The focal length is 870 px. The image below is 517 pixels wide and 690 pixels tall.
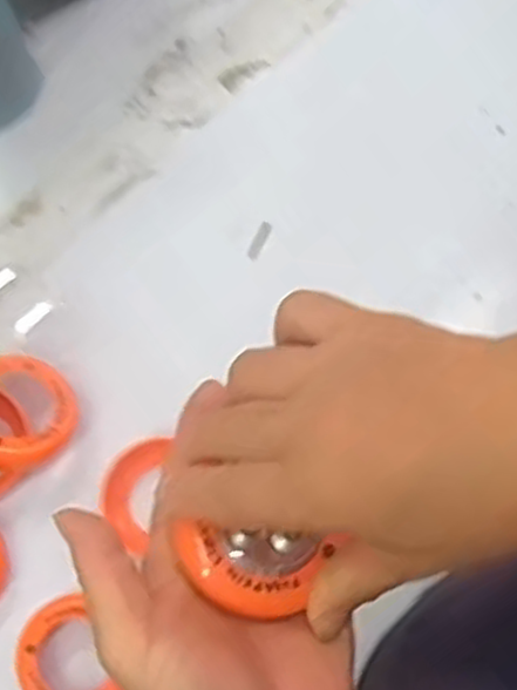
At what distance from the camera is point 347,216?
0.547m

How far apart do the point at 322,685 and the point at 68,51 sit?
0.442 m

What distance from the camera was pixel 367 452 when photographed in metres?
0.249

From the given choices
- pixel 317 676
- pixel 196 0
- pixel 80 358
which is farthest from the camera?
pixel 196 0

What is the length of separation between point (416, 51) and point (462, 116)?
53 millimetres

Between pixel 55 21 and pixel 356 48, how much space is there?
19.5 cm

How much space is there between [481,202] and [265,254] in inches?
5.42

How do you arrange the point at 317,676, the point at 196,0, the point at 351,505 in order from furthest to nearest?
the point at 196,0
the point at 317,676
the point at 351,505

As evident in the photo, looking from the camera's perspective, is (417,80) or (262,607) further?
(417,80)

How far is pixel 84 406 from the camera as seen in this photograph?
1.712ft

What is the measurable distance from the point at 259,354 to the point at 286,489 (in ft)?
0.196

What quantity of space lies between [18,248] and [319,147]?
19.9cm

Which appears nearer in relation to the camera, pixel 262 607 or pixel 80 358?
pixel 262 607

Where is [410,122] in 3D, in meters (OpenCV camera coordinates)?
(0.096, -0.139, 0.562)

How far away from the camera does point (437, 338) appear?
269mm

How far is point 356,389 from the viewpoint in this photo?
0.258 metres

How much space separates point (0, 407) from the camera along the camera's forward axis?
0.501 m

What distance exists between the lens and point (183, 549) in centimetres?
31.0

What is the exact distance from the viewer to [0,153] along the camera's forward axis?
22.15 inches

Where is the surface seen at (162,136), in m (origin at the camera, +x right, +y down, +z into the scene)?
(-0.061, -0.131, 0.564)

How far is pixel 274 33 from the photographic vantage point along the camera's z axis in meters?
0.583

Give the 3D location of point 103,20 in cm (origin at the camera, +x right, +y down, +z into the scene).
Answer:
(-10.1, -21.0, 58.2)
